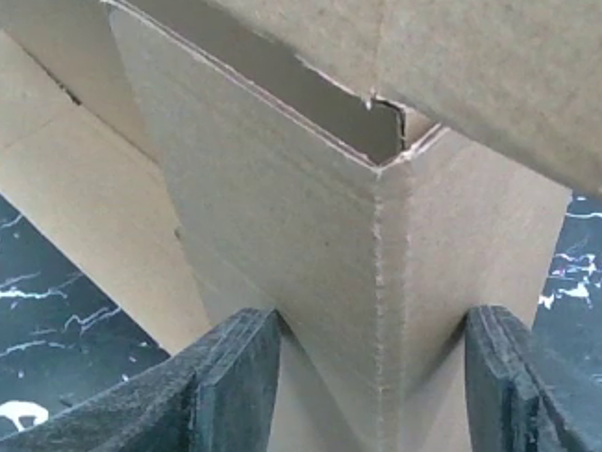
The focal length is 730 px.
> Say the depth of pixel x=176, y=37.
~11.8 cm
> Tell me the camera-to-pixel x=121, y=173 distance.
~32.6 cm
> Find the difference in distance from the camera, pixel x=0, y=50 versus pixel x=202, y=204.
~23.3 cm
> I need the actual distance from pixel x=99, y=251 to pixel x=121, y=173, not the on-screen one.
~3.9 cm
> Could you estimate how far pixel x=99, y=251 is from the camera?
~30.5 cm
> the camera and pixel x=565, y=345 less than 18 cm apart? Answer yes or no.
No
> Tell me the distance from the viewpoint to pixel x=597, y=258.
~29.3 cm
